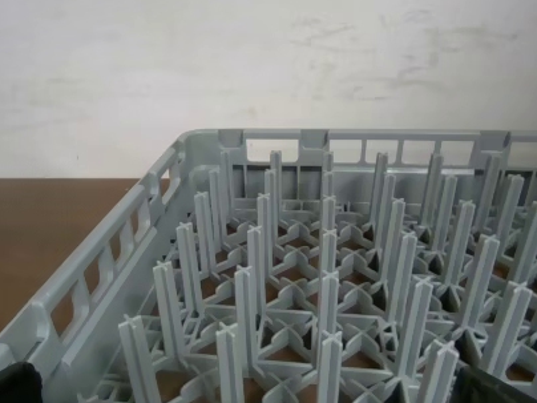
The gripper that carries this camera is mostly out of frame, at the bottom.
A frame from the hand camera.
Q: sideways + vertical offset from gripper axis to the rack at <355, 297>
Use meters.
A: 0.090 meters to the right / 0.127 meters down
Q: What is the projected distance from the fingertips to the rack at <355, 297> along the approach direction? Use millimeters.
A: 227 millimeters
